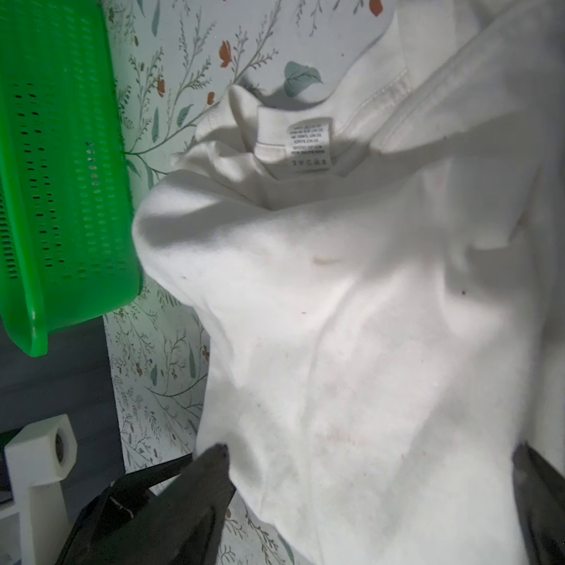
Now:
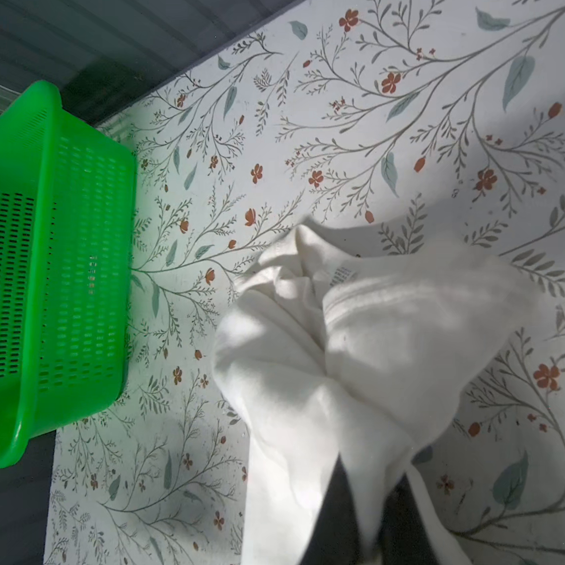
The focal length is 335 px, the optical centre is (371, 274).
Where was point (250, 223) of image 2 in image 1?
[226, 62]
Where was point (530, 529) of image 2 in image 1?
out of view
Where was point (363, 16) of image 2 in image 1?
out of view
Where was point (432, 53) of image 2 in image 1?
out of view
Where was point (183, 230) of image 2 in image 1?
[161, 93]
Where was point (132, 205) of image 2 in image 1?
[110, 73]
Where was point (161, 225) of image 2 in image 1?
[140, 92]
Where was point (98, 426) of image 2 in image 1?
[132, 320]
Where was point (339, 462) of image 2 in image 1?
moved
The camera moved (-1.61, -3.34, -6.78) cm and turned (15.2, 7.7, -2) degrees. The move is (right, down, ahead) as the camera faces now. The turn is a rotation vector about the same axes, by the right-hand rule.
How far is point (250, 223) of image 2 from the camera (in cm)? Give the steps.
Match in image 1: (226, 62)
Lens distortion: small, but non-square pixels can throw off triangulation
Depth ≈ 31.4 cm
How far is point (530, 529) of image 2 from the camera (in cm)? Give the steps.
Match in image 1: out of view, so can't triangulate
Depth ≈ 17.9 cm
